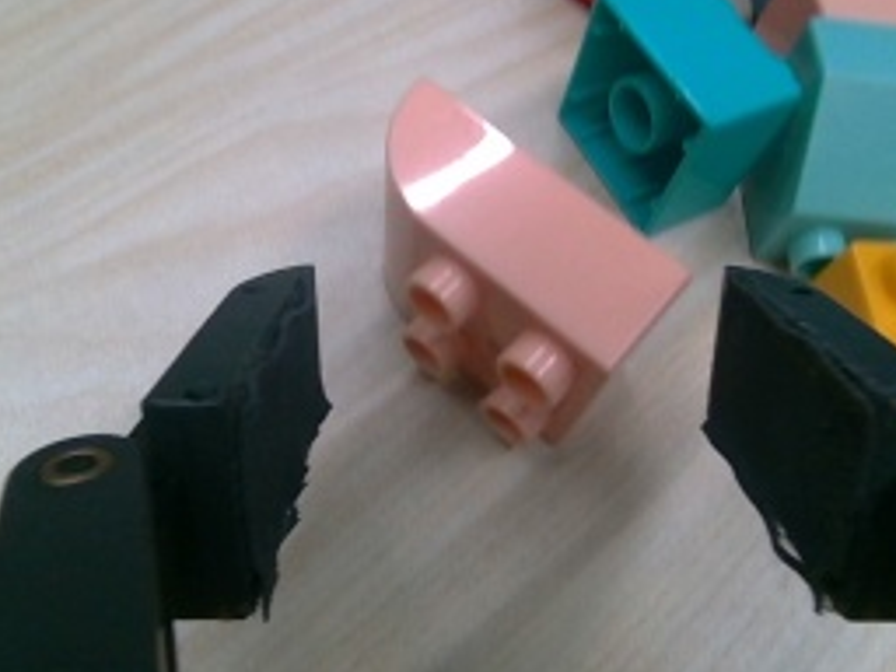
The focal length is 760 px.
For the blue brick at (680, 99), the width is 3.6 centimeters.
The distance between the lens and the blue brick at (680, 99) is 11.6 centimeters.
